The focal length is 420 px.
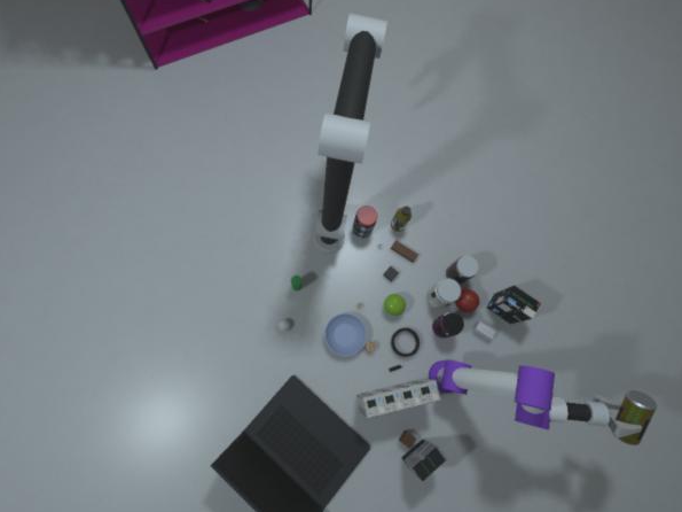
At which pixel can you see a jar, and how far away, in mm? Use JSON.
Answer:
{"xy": [365, 222], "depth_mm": 1395}

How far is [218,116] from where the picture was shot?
161.2cm

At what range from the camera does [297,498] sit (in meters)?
1.234

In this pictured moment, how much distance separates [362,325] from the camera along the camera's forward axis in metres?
1.411

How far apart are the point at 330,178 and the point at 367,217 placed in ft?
1.432

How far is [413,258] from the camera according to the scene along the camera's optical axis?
1498 millimetres

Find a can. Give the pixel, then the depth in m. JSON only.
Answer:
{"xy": [635, 414], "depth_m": 1.029}

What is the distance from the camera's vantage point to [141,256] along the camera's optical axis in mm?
1450

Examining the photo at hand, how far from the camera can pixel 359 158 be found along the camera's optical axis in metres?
0.842

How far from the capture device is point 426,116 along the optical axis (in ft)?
5.515

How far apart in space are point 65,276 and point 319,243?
0.843m

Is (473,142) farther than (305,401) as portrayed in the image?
Yes

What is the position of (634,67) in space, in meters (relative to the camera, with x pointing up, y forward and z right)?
(0.825, 1.826, 1.283)

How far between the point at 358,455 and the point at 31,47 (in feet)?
6.261

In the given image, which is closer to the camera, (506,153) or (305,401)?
(305,401)

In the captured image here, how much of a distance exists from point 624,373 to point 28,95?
7.764ft

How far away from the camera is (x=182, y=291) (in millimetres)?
1430

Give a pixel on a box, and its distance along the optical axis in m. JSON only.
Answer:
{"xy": [514, 304], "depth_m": 1.340}

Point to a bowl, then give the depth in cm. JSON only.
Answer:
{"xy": [345, 334], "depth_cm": 142.7}

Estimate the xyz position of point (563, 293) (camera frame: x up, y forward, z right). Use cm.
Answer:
(-13.4, 152.6, 80.5)
